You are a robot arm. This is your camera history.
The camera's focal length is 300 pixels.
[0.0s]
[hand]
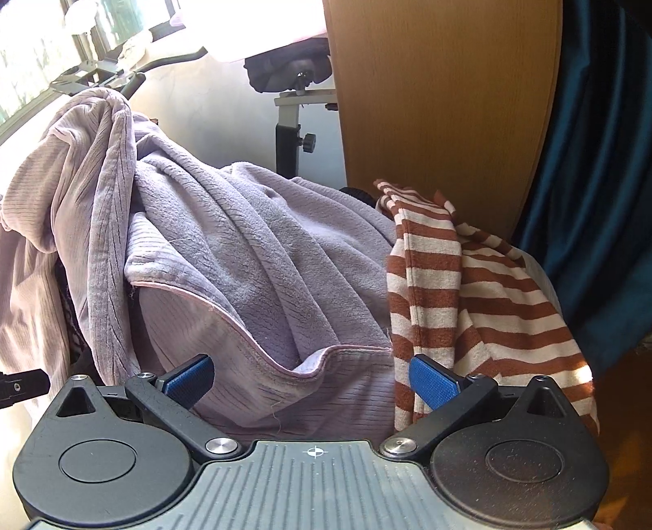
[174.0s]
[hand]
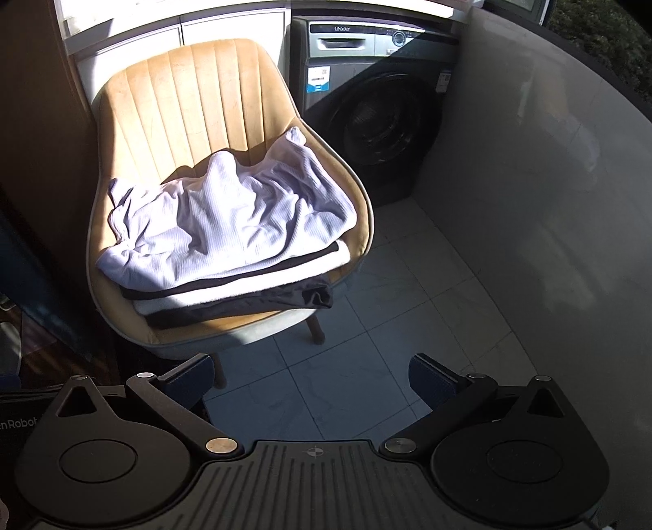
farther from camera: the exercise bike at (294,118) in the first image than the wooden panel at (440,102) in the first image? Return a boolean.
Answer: true
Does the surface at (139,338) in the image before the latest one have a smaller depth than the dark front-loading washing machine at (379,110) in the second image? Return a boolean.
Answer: true
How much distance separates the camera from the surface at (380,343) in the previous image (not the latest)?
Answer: 22.7 cm
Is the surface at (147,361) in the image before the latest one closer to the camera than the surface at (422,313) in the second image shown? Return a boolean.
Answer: true
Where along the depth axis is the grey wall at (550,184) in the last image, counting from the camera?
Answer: 65.8 cm
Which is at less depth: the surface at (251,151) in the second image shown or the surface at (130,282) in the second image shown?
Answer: the surface at (130,282) in the second image shown
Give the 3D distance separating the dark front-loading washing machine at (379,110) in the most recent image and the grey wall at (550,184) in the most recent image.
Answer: 59.0 cm
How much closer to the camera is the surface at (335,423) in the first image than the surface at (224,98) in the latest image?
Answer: 37.5 cm
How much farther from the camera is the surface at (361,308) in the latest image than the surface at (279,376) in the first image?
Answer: 88.3 cm
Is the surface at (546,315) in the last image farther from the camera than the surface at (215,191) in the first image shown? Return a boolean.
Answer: true
